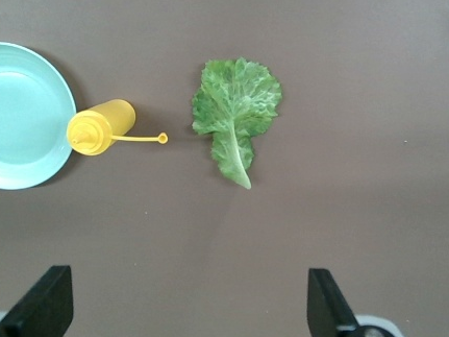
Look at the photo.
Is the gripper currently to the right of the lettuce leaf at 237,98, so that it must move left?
no
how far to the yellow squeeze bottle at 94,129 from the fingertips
approx. 27.9 centimetres
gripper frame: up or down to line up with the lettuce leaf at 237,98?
up
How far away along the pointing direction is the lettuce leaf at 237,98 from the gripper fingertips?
approx. 38.0 centimetres
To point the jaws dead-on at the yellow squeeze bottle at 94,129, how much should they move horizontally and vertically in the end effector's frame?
left by 11.5 centimetres, up by 3.2 centimetres
